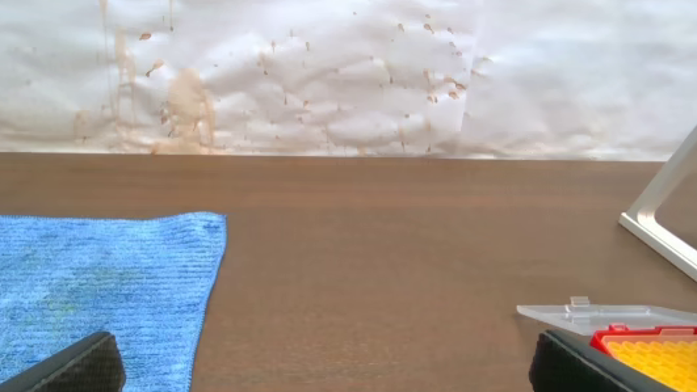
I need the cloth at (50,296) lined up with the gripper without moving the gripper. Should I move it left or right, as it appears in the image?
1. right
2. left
1. right
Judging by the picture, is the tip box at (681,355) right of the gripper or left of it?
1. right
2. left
1. right
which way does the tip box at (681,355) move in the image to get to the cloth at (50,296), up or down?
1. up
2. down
1. up
